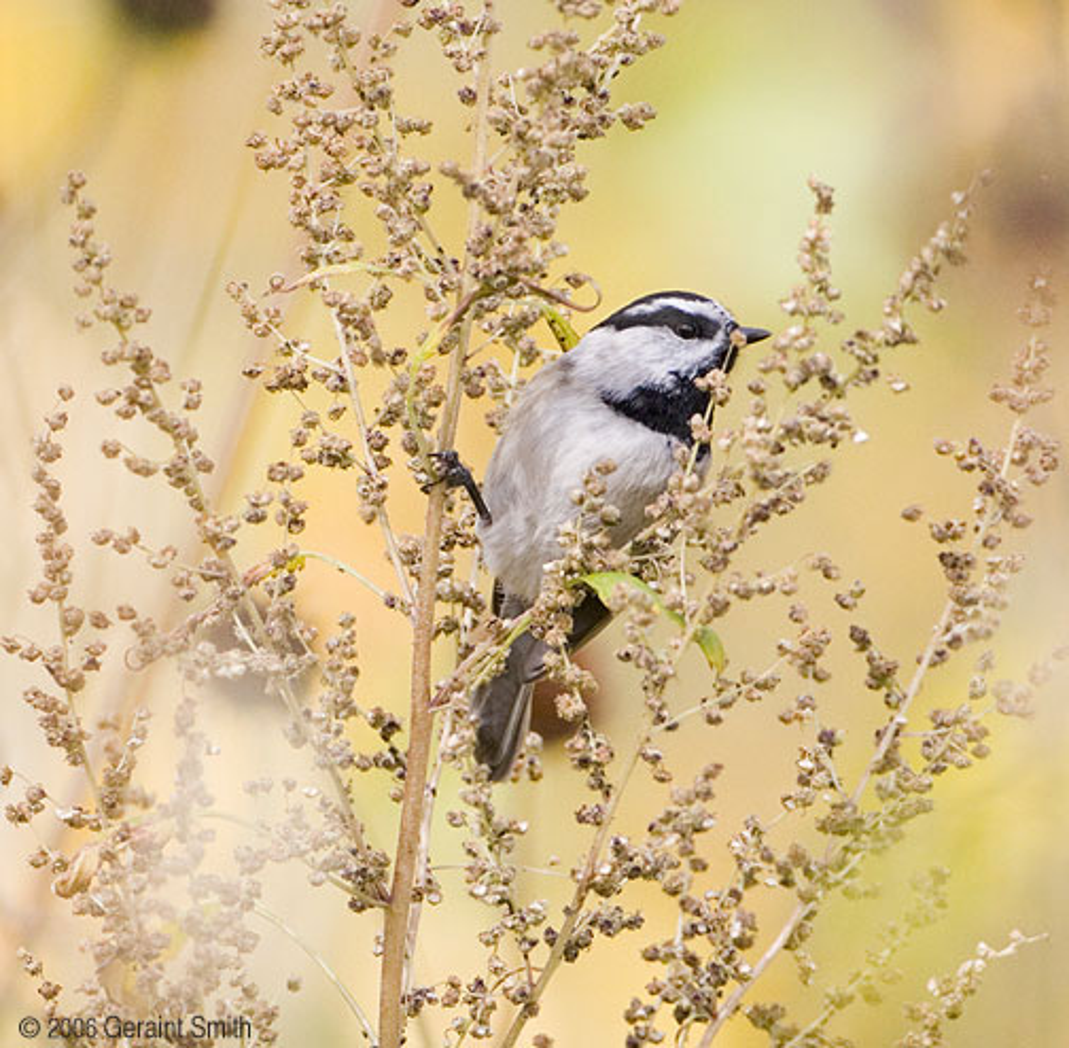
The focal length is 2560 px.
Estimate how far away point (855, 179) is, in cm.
65.0
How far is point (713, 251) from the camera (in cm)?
65.8
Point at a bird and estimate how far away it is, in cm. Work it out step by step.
Pixel: (554, 461)
Opposite edges: (478, 758), (677, 291)
Apparent span = √((677 - 478)² + (758 - 291)²) = 508 px
Physical span ≈ 12.2 cm
Distance = focal length × physical span / apparent span = 2560 × 12.2 / 508 = 61.5 cm
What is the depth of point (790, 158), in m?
0.654
